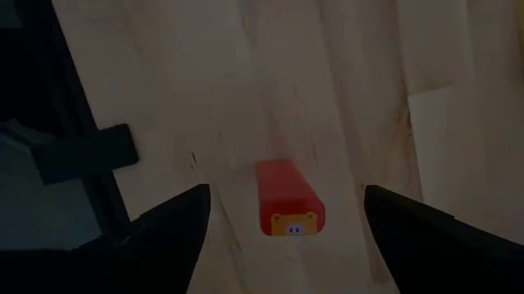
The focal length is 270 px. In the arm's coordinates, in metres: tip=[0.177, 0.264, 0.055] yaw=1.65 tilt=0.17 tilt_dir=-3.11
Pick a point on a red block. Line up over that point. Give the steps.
Red block: pixel (286, 198)
Spot straight below the gripper: (290, 192)
Offset right in the picture ≈ -0.002 m
Offset up in the picture ≈ -0.001 m
Picture right, in the arm's axes = (cos(yaw), sin(yaw)) = (cos(1.65), sin(1.65)) = (-0.079, 0.997)
Picture up, in the arm's axes = (-sin(yaw), cos(yaw)) = (-0.997, -0.079)
Move = offset right * picture right + offset up * picture up = -0.002 * (-0.079, 0.997) + (-0.001) * (-0.997, -0.079) = (0.001, -0.002) m
Goal = tip + move = (0.177, 0.264) + (0.001, -0.002) = (0.178, 0.262) m
Length of the move = sqrt(0.001^2 + (-0.002)^2) = 0.002 m
Lined up already (within 0.02 m)? 0.002 < 0.02, so yes
